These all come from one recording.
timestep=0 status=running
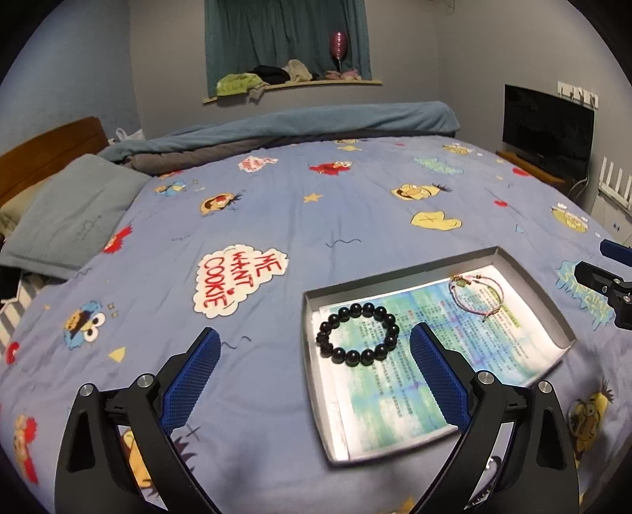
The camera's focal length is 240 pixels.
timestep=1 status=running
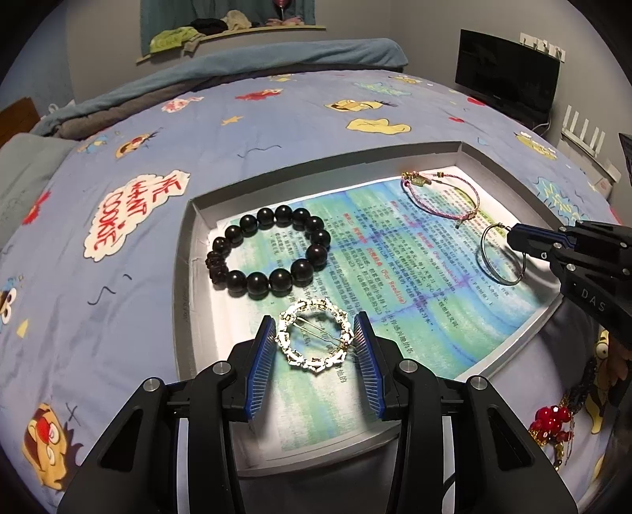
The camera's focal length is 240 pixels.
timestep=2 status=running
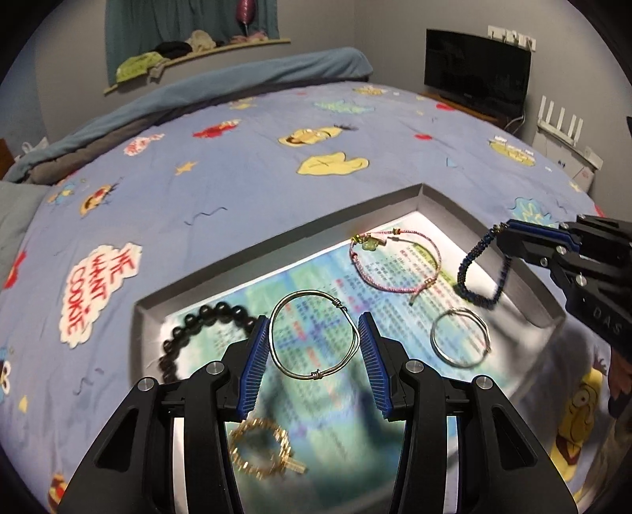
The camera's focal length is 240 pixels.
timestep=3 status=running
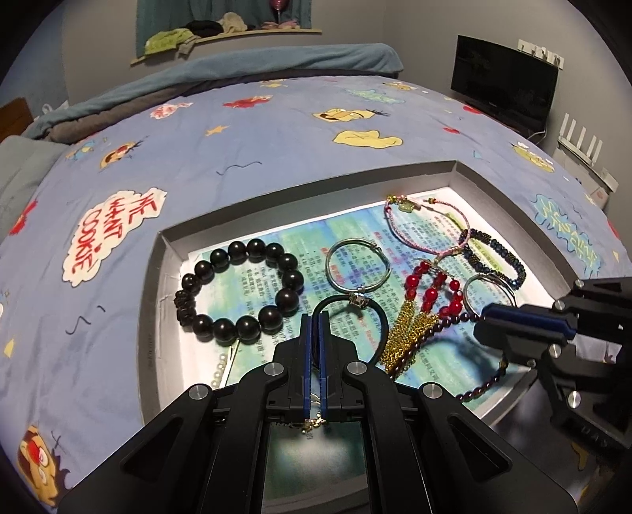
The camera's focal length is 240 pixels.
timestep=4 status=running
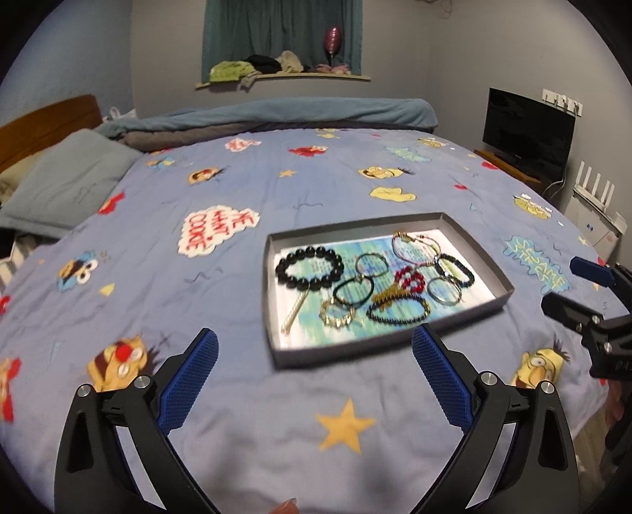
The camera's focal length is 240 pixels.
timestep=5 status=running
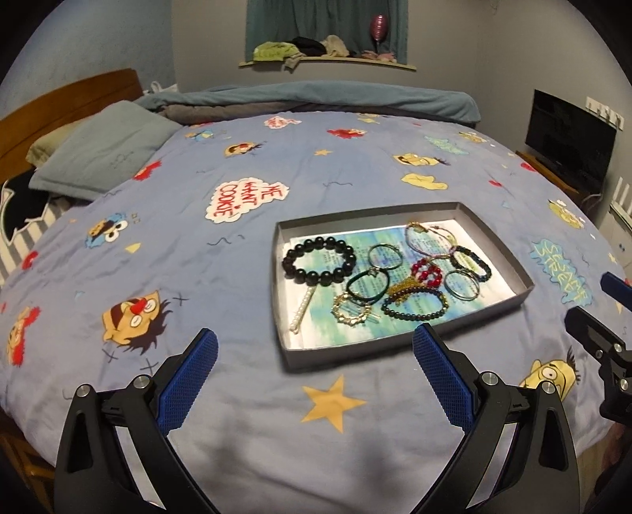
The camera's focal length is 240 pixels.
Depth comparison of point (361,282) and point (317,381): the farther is point (361,282).
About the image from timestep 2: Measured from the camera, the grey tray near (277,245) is 19.4 cm away.
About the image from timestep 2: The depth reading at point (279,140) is 41.3 cm.
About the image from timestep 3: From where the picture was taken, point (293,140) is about 31.6 cm away.
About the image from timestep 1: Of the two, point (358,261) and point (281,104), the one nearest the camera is point (358,261).
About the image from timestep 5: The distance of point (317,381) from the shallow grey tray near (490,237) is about 30.6 cm.
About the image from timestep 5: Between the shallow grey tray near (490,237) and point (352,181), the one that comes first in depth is the shallow grey tray near (490,237).
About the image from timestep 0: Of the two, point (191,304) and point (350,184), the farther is point (350,184).
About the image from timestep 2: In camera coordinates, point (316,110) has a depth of 54.8 cm.
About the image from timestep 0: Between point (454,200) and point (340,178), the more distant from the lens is point (340,178).
